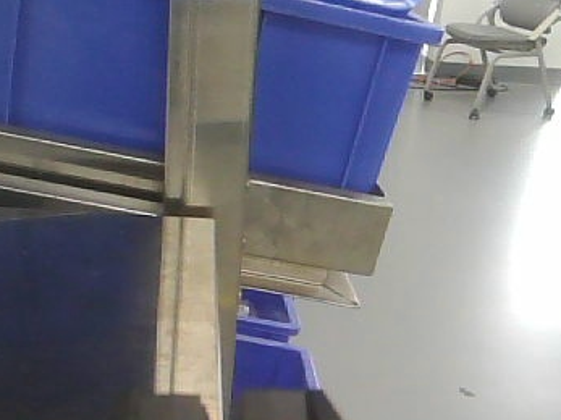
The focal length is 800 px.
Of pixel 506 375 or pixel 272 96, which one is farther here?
pixel 506 375

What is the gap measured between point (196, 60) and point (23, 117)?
6.91 inches

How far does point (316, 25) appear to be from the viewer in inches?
25.26

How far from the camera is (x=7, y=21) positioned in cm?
62.3

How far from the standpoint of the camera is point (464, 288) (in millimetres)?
2495

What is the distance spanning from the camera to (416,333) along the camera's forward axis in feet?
7.168

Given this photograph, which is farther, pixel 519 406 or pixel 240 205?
pixel 519 406

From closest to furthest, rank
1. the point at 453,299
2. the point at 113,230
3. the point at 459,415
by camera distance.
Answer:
1. the point at 113,230
2. the point at 459,415
3. the point at 453,299

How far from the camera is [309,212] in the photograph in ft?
2.189

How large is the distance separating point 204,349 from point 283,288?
307 mm

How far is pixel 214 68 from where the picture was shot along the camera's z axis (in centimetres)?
57.2

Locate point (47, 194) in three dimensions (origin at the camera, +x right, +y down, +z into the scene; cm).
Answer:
(-18.1, -1.2, 61.2)

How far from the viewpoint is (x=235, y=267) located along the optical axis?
626 mm

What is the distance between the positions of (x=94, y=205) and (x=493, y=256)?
2.309 metres

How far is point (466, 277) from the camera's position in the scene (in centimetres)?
257.6

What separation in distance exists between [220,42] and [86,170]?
16.2cm

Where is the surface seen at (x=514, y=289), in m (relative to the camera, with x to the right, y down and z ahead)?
(0.714, 0.246, 2.513)

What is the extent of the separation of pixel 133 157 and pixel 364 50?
20.5cm

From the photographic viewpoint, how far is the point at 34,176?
0.640 metres

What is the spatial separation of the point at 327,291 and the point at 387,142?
0.151 meters

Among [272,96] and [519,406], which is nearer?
[272,96]

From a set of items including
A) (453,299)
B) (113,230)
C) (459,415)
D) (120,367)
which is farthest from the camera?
(453,299)

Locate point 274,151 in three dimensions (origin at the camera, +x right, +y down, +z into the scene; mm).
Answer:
(-6, -50, 679)
